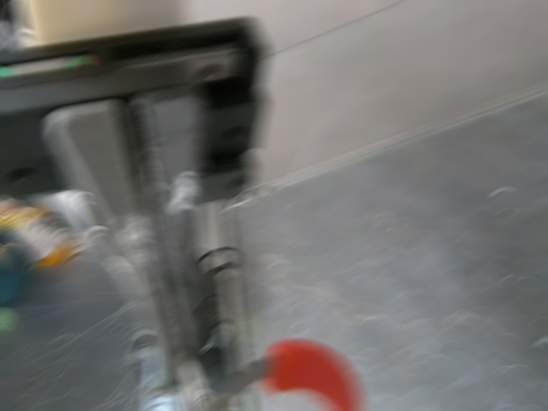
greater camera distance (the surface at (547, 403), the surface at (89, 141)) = surface at (547, 403)
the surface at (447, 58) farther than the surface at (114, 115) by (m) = 0.626
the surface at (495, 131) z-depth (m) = 0.687
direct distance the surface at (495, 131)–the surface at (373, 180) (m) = 0.189
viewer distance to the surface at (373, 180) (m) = 0.685
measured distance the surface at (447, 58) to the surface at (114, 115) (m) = 0.731
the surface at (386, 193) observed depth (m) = 0.659
